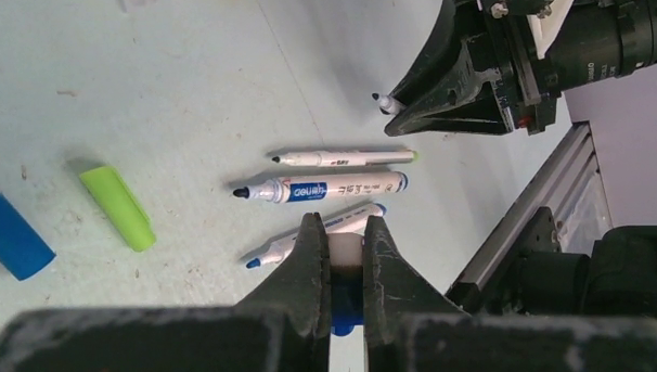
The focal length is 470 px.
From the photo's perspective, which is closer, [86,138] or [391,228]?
[86,138]

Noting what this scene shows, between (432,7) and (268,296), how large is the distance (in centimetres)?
37.0

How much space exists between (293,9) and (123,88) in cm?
12.1

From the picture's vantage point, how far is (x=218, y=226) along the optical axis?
24.8 centimetres

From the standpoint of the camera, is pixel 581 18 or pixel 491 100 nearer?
pixel 581 18

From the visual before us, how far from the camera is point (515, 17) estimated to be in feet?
0.63

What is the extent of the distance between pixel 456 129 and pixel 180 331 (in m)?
0.27

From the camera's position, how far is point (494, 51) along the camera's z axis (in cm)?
19.7

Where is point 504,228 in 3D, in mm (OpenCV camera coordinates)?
(175, 42, 454)

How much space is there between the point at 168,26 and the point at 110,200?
91 mm

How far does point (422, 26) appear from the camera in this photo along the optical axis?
15.09 inches

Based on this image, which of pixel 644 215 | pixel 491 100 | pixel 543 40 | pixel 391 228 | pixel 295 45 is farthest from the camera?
pixel 644 215

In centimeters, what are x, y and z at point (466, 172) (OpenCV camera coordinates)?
(12.6, -1.2, 41.9)

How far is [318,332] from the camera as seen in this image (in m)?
0.07

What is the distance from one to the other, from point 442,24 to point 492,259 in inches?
10.26

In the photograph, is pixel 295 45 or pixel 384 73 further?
pixel 384 73

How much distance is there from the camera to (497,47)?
0.641ft

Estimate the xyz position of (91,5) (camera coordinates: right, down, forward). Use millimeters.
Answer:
(-105, -80, 210)

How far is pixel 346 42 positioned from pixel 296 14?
4.5cm

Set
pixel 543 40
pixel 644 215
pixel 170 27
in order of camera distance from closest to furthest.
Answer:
pixel 543 40 < pixel 170 27 < pixel 644 215

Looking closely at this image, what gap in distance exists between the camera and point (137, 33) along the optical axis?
22.3 cm

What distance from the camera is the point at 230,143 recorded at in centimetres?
25.5

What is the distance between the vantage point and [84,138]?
20.7 cm
